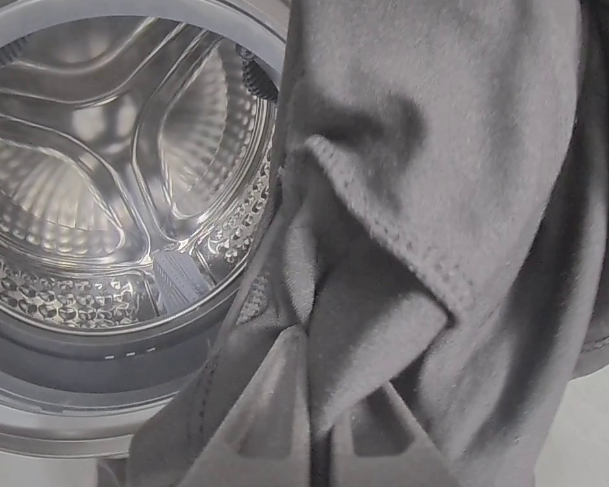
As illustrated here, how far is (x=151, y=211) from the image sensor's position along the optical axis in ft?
1.64

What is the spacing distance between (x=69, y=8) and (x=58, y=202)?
1.314ft

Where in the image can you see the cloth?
[467,146]

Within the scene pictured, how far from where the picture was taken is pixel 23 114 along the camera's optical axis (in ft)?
1.07

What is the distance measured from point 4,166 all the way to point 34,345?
263mm

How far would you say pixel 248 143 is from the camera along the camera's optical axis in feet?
1.79

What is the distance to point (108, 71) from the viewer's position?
345 mm

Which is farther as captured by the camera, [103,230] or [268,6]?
[103,230]

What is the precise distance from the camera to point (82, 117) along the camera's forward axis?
0.37 m

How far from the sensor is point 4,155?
0.34m

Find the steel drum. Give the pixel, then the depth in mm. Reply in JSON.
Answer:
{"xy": [78, 173], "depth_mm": 410}

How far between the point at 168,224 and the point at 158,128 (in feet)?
0.54

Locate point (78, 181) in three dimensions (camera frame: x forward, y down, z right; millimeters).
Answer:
(417, -72, -318)

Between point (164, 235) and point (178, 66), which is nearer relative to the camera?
point (178, 66)

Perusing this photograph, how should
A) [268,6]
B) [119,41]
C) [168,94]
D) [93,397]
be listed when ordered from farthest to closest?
[168,94] → [119,41] → [93,397] → [268,6]

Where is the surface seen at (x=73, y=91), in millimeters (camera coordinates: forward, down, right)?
(340, -173, -293)

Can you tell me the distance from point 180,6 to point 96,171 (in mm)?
369

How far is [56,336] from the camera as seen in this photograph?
0.27 meters

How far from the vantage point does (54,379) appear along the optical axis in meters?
0.24
